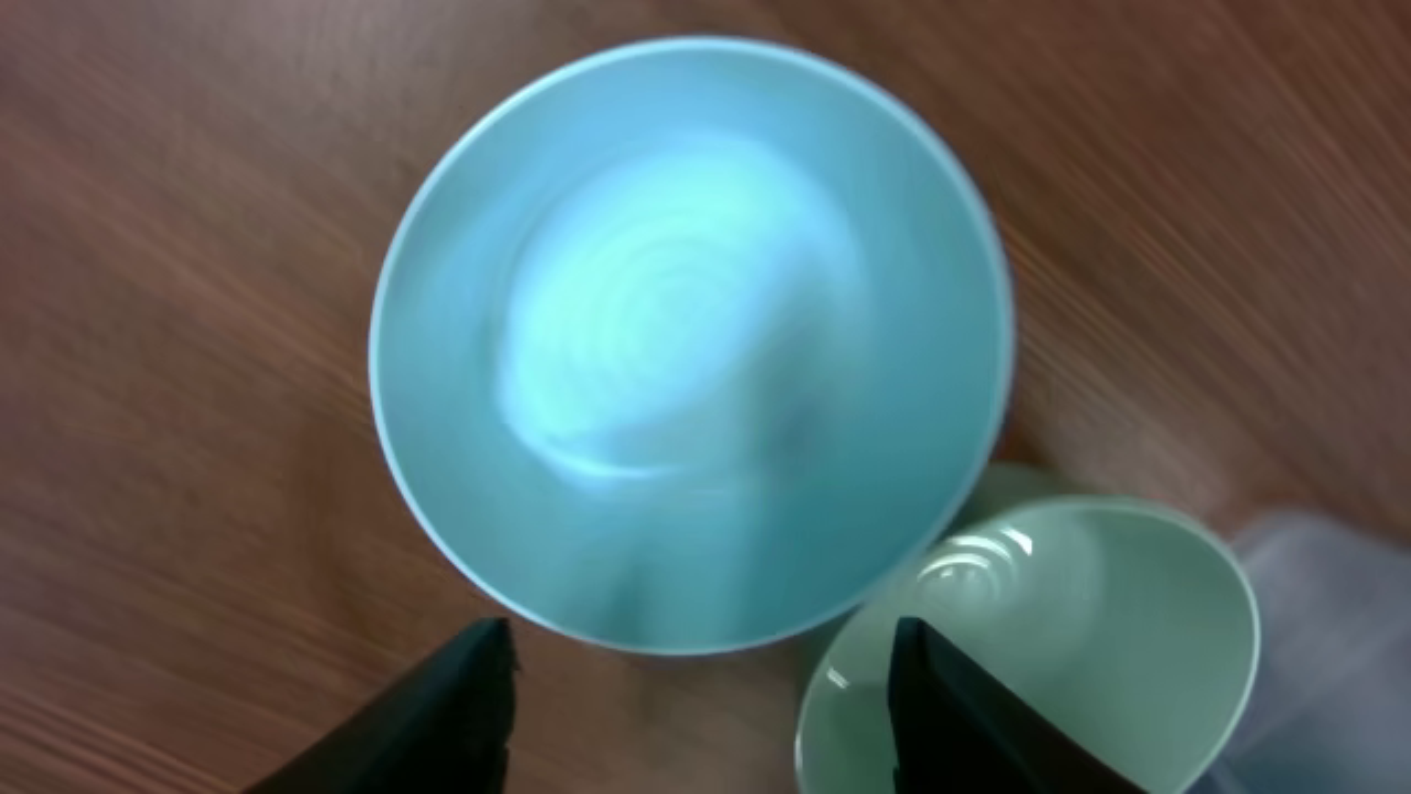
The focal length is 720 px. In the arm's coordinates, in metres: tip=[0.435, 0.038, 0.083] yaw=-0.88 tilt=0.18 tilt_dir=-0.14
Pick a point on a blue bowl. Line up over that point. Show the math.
Blue bowl: pixel (693, 345)
Where the gripper would land: (655, 410)
Error right in the picture ≈ 0.009 m
Error up in the picture ≈ 0.017 m
Picture right, in the arm's axes = (cos(yaw), sin(yaw)) = (cos(-0.88), sin(-0.88)) = (0.637, -0.771)
Picture up, in the arm's axes = (-sin(yaw), cos(yaw)) = (0.771, 0.637)
Move = error right · picture right + error up · picture up = 0.009 · (0.637, -0.771) + 0.017 · (0.771, 0.637) = (0.019, 0.004) m
Target = tip + move = (0.435, 0.038) + (0.019, 0.004) = (0.454, 0.042) m
Distance to move = √(0.019² + 0.004²) = 0.019 m
Lined up to begin with (within 0.02 m)? 0.019 < 0.02, so yes
